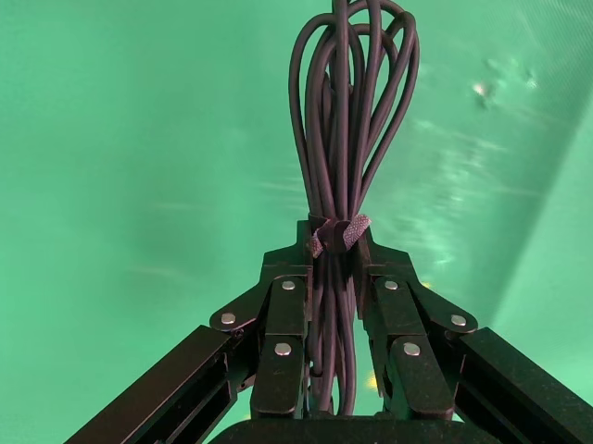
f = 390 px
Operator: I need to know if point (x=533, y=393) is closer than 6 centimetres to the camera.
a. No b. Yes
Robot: a.
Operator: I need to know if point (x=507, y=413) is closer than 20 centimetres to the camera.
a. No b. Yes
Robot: b.
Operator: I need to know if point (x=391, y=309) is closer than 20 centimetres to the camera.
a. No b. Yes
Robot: b.
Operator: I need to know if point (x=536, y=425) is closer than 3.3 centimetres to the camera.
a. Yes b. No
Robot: b.
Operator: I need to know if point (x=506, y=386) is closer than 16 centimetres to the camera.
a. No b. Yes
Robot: b.
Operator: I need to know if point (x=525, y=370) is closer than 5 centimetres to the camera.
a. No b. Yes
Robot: a.
